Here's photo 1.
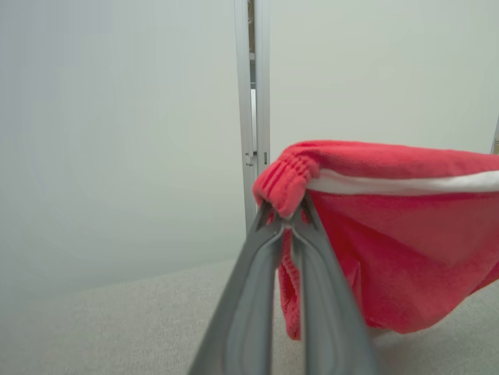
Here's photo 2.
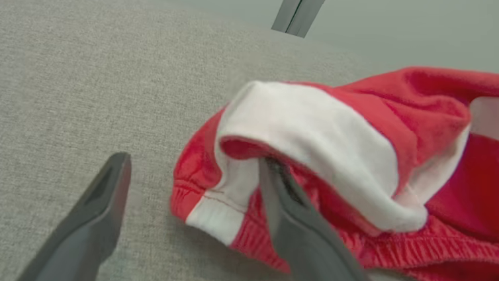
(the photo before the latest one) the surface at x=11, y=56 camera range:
52.4 centimetres
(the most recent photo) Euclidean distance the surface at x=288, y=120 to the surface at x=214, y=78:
15.4 centimetres
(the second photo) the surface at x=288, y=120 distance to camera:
10.0 centimetres
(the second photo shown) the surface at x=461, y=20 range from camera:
71.4 centimetres
